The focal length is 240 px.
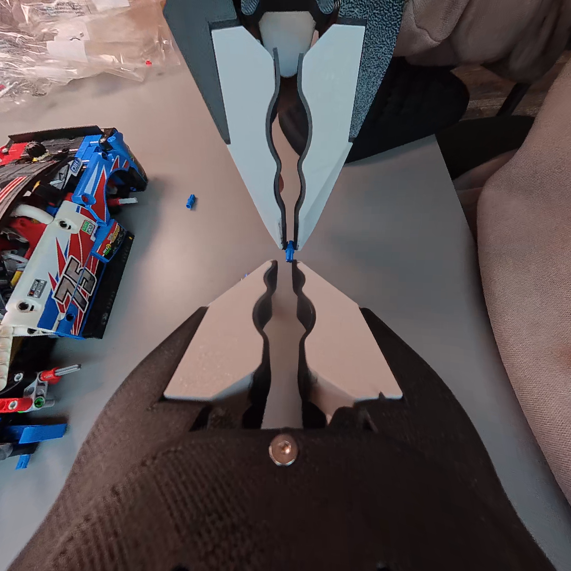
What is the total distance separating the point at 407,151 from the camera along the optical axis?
0.232 metres

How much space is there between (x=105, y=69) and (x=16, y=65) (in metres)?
0.122

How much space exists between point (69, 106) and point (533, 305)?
546 millimetres

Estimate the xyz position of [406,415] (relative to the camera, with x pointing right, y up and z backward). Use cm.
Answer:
(3.0, -3.3, -6.0)

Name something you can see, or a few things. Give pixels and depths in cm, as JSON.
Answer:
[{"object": "loose blue pin", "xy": [191, 201], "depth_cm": 22.8}]

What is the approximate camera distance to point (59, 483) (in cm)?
14.7

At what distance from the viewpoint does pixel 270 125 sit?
0.117 metres

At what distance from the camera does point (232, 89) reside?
0.107 meters

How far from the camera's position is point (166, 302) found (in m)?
0.192

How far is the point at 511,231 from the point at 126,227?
0.305 meters

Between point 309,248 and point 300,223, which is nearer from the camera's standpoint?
point 300,223

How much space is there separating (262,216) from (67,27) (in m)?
0.441

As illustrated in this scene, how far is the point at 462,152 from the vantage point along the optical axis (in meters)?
0.289

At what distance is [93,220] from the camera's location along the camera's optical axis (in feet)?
0.635

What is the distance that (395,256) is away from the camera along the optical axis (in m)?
0.188

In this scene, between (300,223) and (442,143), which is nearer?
(300,223)

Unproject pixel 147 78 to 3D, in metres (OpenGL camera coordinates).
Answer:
(-0.196, 0.295, -0.342)

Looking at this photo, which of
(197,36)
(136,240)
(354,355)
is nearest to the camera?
(354,355)
